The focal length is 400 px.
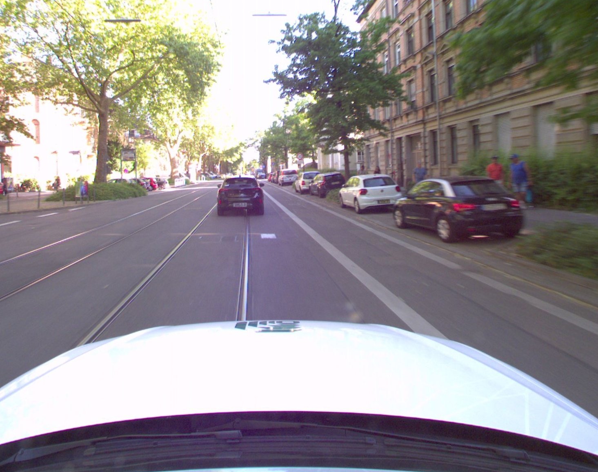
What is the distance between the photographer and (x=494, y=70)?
644 cm

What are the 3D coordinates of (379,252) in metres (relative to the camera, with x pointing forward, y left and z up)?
(8.00, -1.53, -0.27)

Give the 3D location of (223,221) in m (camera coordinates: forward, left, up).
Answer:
(12.47, 2.41, 0.48)

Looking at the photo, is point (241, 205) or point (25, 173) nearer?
point (241, 205)

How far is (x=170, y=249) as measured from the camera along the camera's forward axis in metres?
8.09

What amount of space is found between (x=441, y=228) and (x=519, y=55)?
3935 millimetres

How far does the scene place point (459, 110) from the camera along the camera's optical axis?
19.9 meters

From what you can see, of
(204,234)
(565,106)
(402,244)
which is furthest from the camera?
(204,234)

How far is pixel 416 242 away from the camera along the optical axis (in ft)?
30.8

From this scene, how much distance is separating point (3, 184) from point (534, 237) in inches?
1346

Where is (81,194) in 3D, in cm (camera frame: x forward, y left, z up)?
(2058, 1189, 222)

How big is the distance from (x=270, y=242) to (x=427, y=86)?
61.8 feet

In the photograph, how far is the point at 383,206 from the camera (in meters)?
15.0

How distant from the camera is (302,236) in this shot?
9.75 metres

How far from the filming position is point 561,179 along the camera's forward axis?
12.5 metres

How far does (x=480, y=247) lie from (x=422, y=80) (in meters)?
18.1

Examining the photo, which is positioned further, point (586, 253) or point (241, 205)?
point (241, 205)

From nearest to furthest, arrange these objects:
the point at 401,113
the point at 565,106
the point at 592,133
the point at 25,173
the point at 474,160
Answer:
the point at 565,106
the point at 592,133
the point at 474,160
the point at 401,113
the point at 25,173

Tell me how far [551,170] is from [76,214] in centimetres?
1743

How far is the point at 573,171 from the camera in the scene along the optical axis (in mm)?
12135

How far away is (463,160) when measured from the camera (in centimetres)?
2047

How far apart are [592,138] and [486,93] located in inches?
224

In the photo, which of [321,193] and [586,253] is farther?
[321,193]
